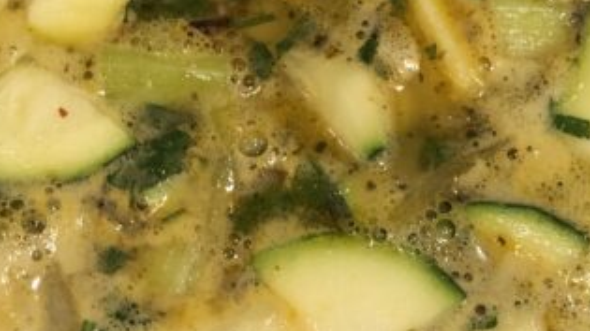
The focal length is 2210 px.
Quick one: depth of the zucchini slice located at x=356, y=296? Close to 355mm.
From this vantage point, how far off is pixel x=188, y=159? It's roughly 371mm from the lens.
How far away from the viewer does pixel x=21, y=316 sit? About 359mm.
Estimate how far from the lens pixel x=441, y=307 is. Pixel x=441, y=307 sits about 355mm away.
